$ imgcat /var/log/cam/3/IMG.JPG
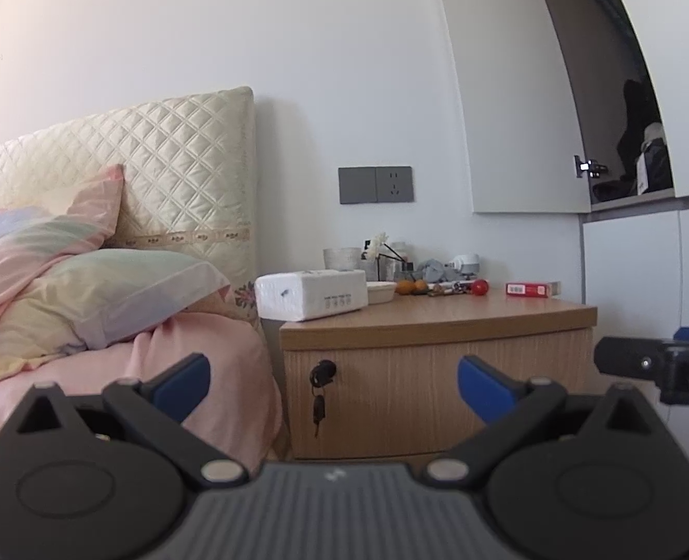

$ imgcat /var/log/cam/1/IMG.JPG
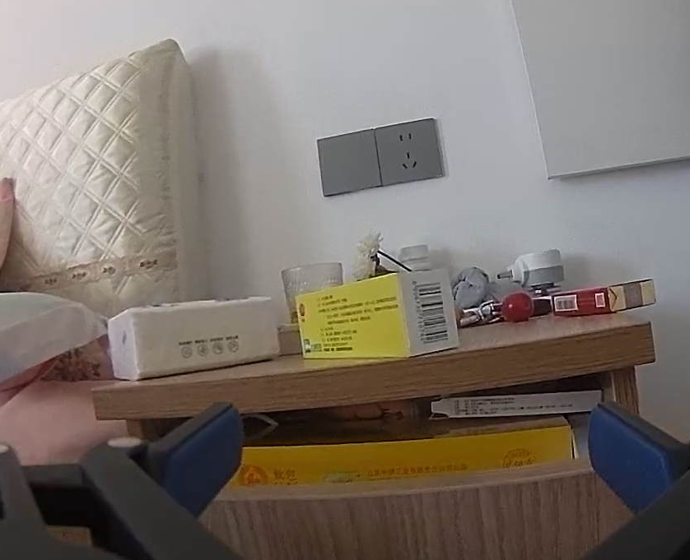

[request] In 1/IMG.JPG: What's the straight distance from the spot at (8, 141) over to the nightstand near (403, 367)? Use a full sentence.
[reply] The nightstand near (403, 367) lies at a distance from the spot at (8, 141) of about 832 mm.
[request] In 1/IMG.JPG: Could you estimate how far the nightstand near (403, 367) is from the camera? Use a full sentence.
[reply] The distance from the camera to the nightstand near (403, 367) is 370 mm.
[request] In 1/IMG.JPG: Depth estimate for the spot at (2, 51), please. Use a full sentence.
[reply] Along the camera's viewing axis, the spot at (2, 51) is 1041 mm out.
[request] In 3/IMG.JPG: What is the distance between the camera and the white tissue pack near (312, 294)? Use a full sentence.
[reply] From where the picture was taken, the white tissue pack near (312, 294) is about 469 mm away.
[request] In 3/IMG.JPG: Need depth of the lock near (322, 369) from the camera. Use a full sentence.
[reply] The camera is separated from the lock near (322, 369) by 413 mm.
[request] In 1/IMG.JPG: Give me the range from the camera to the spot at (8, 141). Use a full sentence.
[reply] From the lens, the spot at (8, 141) is about 883 mm away.
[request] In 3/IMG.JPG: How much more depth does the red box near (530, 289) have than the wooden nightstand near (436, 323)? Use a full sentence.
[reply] The extra depth of the red box near (530, 289) over the wooden nightstand near (436, 323) is 153 mm.
